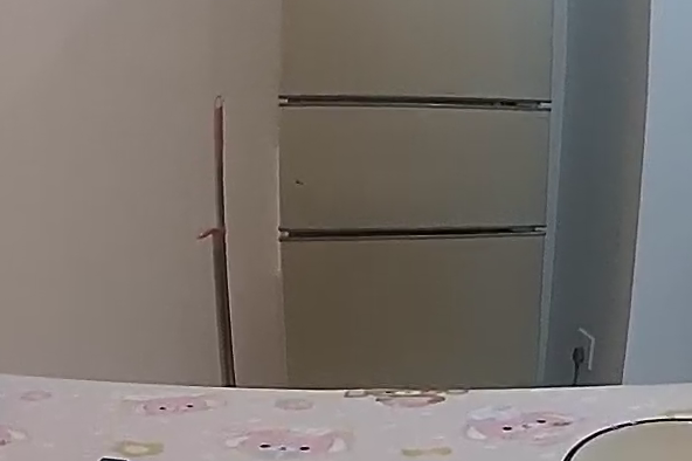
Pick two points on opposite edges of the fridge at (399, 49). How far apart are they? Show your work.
True span ~ 50.9 cm
Edge pixels: (283, 46), (552, 53)
Span in pixels = sqrt((552 - 283)**2 + (53 - 46)**2) = 269 px
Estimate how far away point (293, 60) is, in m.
1.237
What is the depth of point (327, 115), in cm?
126.9
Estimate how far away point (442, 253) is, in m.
1.367
